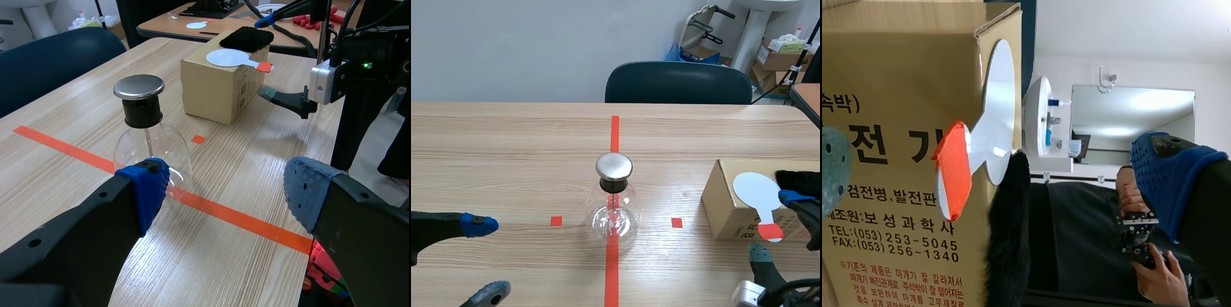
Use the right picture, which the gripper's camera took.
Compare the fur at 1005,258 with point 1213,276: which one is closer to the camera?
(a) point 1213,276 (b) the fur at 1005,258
(a)
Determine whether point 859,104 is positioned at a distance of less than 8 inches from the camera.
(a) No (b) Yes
(b)
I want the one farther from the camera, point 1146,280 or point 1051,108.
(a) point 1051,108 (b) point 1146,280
(a)
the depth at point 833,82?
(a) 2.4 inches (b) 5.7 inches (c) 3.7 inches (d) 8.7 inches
(b)
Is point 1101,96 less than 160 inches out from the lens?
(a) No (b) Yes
(b)
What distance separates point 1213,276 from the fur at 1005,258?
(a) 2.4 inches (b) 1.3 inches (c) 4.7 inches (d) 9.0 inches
(c)
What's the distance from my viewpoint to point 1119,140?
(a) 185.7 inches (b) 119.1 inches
(b)
